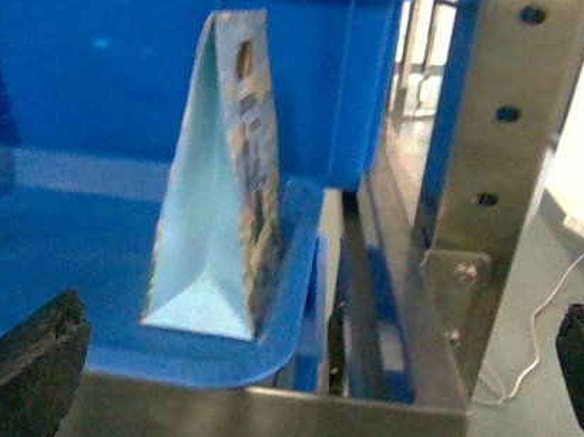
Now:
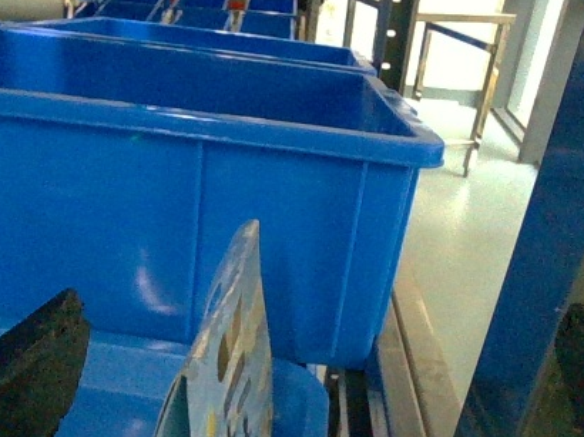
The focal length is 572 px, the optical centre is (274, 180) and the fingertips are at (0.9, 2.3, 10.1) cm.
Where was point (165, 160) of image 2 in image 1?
[191, 2]
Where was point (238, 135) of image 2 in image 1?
out of view
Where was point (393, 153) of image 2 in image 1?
out of view
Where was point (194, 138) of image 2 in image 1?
out of view
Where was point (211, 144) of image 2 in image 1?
out of view
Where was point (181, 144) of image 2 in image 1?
out of view
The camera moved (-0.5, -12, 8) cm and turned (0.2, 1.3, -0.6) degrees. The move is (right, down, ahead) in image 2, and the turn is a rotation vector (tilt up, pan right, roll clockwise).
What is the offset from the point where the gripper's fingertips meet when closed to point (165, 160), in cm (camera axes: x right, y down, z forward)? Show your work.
In image 1: (191, 2)
Lens distortion: small
With the camera's turn undone = (191, 2) rotated by (-0.2, -1.3, 0.6) degrees = (180, 3)
Parallax in y = 3 − 160 = -157 px
Pixels from centre = 3 − 180 = -177 px
Depth = (focal length × move down − pixels from centre × move ahead) / parallax = (572 × (-12) − (-177) × 8) / (-157) = (-6864 − (-1416)) / (-157) = -5448 / (-157) = 34.7 cm
Right of the camera = (x − centre x) × depth / focal length = (165 − 274) × 34.7 / 572 = -6.6 cm
Down from the camera = (y − centre y) × depth / focal length = (160 − 180) × 34.7 / 572 = -1.2 cm
From the fingertips = (right, down, depth) − fingertips = (-6.6, -1.2, 34.7) − (0.9, 2.3, 10.1) = (-7.5, -3.5, 24.6) cm
Between the fingers? no
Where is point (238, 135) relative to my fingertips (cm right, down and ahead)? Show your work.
In image 1: out of view, so can't triangulate
Depth by eye ≈ 33.1 cm
Right of the camera = (x − centre x) × depth / focal length = (238 − 274) × 33.1 / 572 = -2.1 cm
Down from the camera = (y − centre y) × depth / focal length = (135 − 180) × 33.1 / 572 = -2.6 cm
From the fingertips = (right, down, depth) − fingertips = (-2.1, -2.6, 33.1) − (0.9, 2.3, 10.1) = (-3.0, -4.9, 23.0) cm
Between the fingers? no
